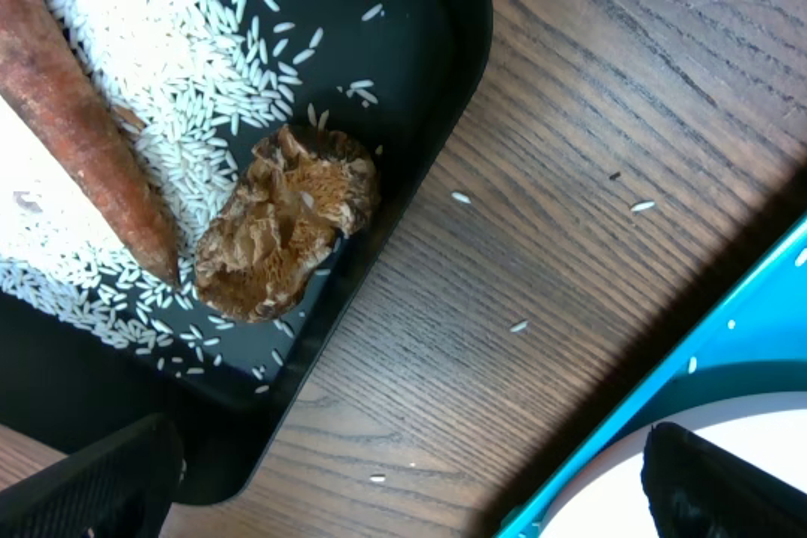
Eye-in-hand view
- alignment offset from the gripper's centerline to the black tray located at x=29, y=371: left by 138 millimeters, down by 36 millimeters
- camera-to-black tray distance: 173 millimeters
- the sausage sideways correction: left by 107 millimeters
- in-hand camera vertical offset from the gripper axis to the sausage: up by 72 millimeters
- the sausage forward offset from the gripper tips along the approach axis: 70 millimeters
